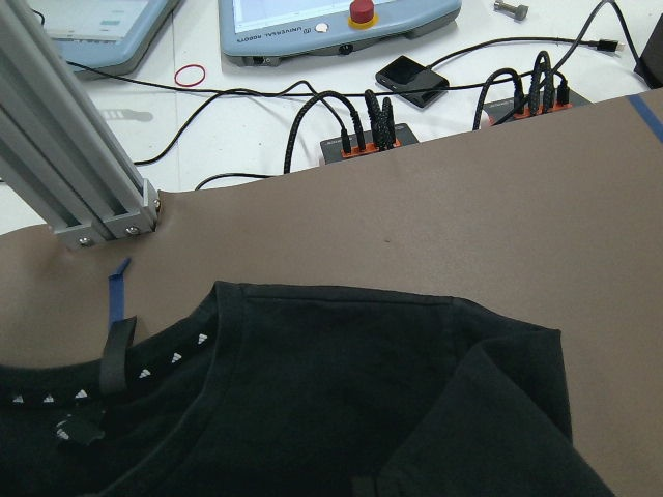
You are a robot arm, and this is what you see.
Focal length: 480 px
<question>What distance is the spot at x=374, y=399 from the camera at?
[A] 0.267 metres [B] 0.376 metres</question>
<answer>[A]</answer>
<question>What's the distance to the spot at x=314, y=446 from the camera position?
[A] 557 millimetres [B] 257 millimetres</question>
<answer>[B]</answer>
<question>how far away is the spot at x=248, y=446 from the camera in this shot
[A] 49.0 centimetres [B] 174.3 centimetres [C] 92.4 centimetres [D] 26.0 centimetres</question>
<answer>[D]</answer>
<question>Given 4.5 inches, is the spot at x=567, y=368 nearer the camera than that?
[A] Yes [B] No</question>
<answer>[B]</answer>
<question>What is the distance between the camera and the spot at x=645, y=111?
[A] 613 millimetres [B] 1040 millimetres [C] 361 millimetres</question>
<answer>[C]</answer>
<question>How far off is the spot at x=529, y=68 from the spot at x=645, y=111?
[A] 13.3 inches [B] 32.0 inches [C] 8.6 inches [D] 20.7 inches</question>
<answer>[C]</answer>
